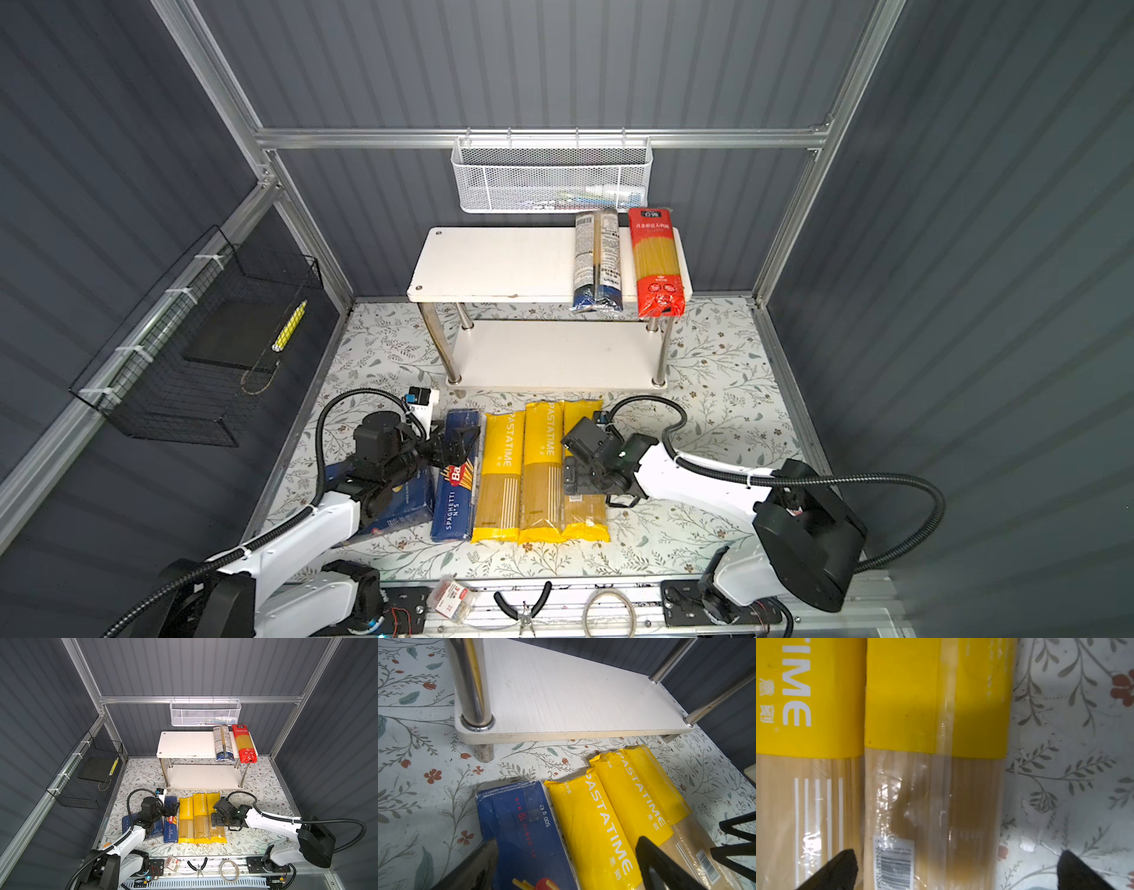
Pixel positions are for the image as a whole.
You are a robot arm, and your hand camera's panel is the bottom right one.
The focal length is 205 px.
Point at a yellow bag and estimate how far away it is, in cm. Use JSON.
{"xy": [927, 677], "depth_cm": 10.0}
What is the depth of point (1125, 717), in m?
0.11
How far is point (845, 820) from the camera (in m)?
0.12
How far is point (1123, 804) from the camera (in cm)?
11.7
